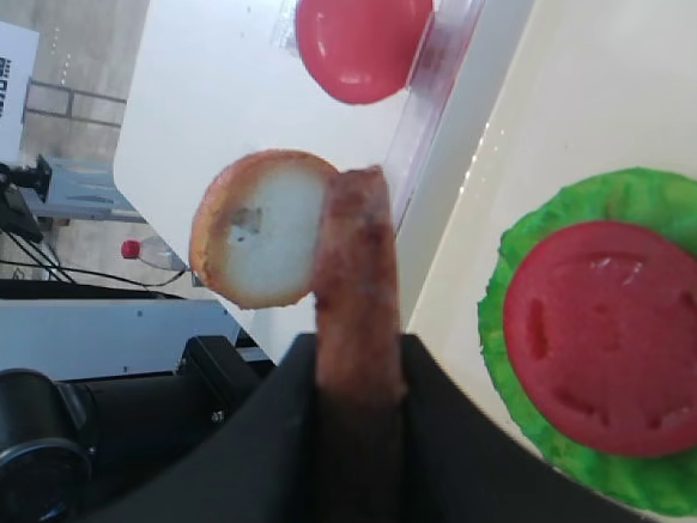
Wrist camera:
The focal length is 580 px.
Range to the patty at (357, 283)? Use a full sentence.
The patty at (357, 283) has a depth from the camera of 0.093 meters.
the surface at (341, 514) further from lens than the surface at (601, 339)
no
Tell me which of the surface at (474, 229) and the surface at (691, 379) is more distant from the lens. Use a full sentence.
As for the surface at (474, 229) and the surface at (691, 379), the farther away is the surface at (474, 229).
Depth to the surface at (298, 181), please. Use a full sentence.
From the lens, the surface at (298, 181) is about 0.313 meters away.
What is the distance between the camera and the surface at (634, 480)? Use a full sentence.
The surface at (634, 480) is at a depth of 0.195 meters.
